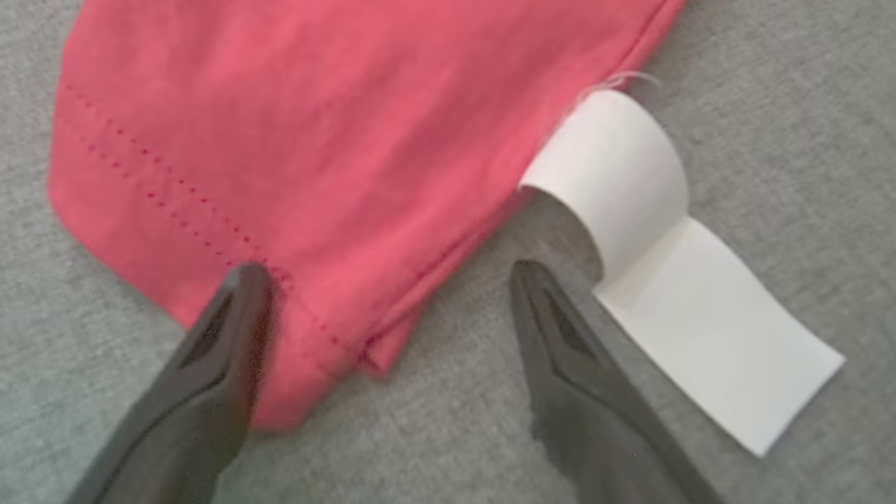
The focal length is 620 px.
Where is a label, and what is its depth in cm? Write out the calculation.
Location: (678, 279)
Edges: (561, 127), (792, 420)
Apparent size = √((792 - 561)² + (420 - 127)²) = 373 px
True size ≈ 5.8 cm
Distance = focal length × true size / apparent size = 620 × 5.8 / 373 = 9.6 cm
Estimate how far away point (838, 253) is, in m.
0.109
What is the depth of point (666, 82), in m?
0.126
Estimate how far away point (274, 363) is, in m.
0.093
